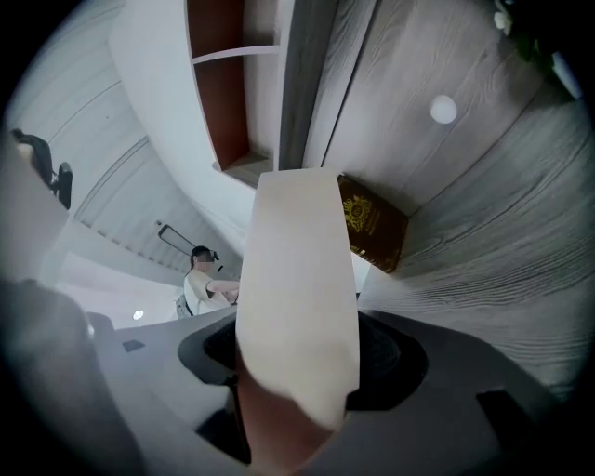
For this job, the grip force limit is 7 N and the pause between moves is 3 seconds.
the spot at pixel (421, 178) further than 4 inches from cam Answer: Yes.
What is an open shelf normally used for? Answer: It is used for storing or displaying things.
Between the spot at pixel (223, 223) and the dark book at (372, 223), which is nearer the lens? Answer: The dark book at (372, 223).
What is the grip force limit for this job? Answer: The grip force limit is 7 N.
Estimate the distance from the camera to the spot at pixel (214, 185). Give it in inches. Answer: 34.0 inches.
Give the depth of the spot at pixel (199, 271) relative to the camera. Give it in inches. Answer: 40.5 inches.
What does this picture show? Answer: A fisheye view from a gripper shows a long pale block-shaped object held up close, with wood-grain surfaces, shelving and a seated person in the background.
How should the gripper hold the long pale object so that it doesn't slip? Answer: Firmly and evenly from both sides.
